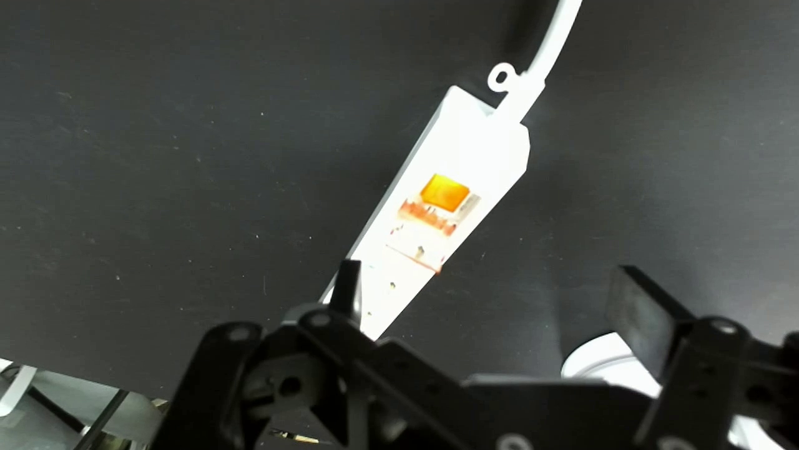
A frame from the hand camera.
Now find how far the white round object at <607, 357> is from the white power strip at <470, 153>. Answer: 197 millimeters
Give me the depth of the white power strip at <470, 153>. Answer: 237 millimeters
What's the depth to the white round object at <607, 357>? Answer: 330 millimeters
